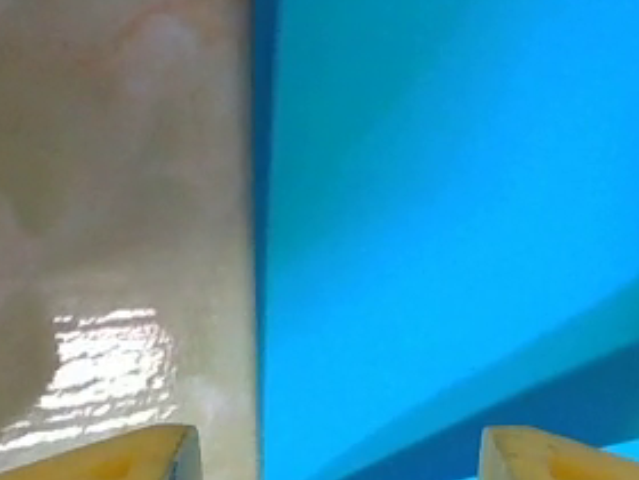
[request] Along the viewing direction, how far away is the spot at <30, 337>?
[reply] 10.0 centimeters
[request] From the camera's point of view, is the spot at <1, 451> or the spot at <512, 140> farther away?
[reply] the spot at <512, 140>
[request] Camera distance of the spot at <407, 376>?
[reply] 13.5 centimeters
[request] For this image, determine the depth of the spot at <605, 293>.
[reply] 15.5 centimeters
[request] Determine whether the spot at <526, 51> or the spot at <17, 392> is closer to the camera.
[reply] the spot at <17, 392>
[request] Estimate the distance that separates the spot at <1, 451> and the spot at <512, 140>.
[reply] 7.8 centimeters
